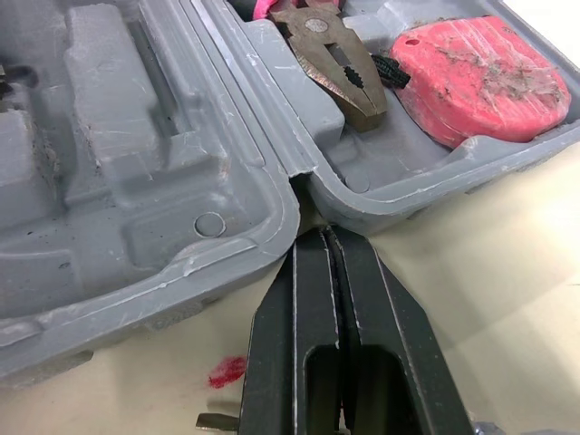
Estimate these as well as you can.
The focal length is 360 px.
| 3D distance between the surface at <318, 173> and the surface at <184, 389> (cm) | 6.1 |
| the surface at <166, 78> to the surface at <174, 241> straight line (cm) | 5.4 |
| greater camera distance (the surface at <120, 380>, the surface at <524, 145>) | surface at <524, 145> |
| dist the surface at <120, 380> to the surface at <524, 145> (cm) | 13.0 |
